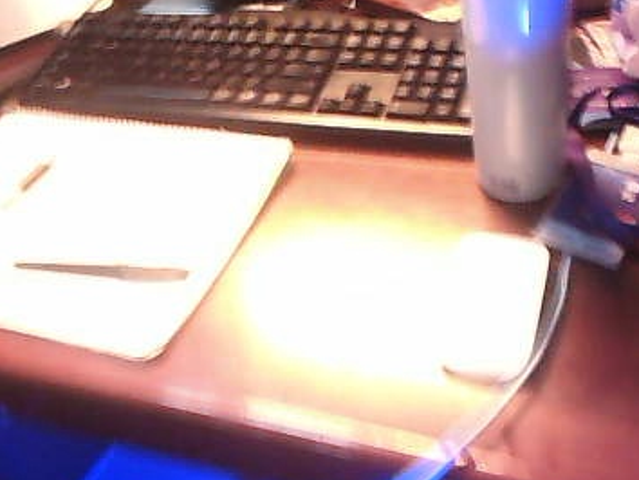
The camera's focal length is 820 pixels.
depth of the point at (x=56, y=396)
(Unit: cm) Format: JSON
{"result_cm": 53.6}
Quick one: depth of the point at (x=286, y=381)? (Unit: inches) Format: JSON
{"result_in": 19.3}
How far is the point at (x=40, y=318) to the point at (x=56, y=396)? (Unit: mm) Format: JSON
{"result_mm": 57}
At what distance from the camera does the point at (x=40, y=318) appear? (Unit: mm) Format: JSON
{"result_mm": 562}
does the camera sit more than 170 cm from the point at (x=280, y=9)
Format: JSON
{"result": false}
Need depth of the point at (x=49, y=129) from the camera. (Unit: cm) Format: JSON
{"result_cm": 73.4}
